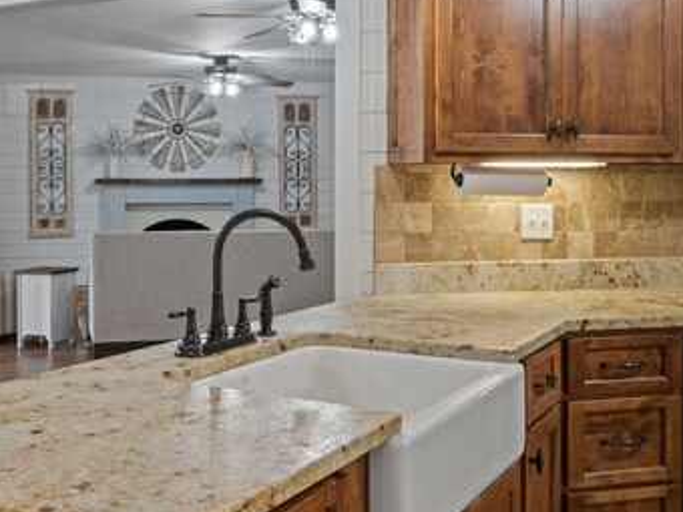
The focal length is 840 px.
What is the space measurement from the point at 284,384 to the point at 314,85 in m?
6.96

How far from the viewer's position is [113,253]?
558 cm

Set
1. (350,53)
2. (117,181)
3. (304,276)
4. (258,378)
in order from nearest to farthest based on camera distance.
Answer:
(258,378) → (350,53) → (304,276) → (117,181)

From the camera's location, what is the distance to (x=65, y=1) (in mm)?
3348

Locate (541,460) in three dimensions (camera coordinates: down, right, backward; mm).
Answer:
(507, 492, -2203)

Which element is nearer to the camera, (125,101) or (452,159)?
(452,159)

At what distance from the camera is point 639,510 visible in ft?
8.01

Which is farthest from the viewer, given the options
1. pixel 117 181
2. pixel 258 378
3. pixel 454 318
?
pixel 117 181

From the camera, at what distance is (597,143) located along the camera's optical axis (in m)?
2.69

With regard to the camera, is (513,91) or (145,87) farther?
(145,87)

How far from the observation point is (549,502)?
230 centimetres

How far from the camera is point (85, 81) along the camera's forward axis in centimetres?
811

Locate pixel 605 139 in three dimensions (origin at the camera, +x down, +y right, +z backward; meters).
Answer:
(-0.37, 0.82, -2.70)

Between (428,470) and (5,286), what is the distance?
6.08 m

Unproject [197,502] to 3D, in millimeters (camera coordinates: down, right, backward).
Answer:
(277, -163, -954)

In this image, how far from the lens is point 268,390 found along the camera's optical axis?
1.93 metres

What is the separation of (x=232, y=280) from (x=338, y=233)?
272 centimetres

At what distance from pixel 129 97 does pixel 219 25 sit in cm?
270

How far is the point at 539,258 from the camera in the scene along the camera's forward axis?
3033mm

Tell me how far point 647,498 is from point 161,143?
22.2ft

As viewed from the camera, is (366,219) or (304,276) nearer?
(366,219)

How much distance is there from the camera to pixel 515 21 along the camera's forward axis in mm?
2595

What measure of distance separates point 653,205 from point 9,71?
6.52m
